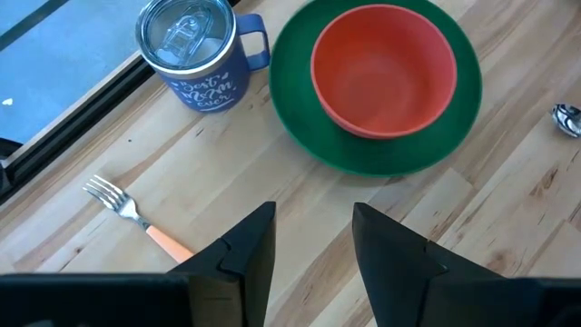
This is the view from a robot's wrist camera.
- the surface at (27, 82) depth: 135 cm.
- the orange-handled fork at (136, 222) depth: 36 cm.
- the surface at (329, 298) depth: 34 cm.
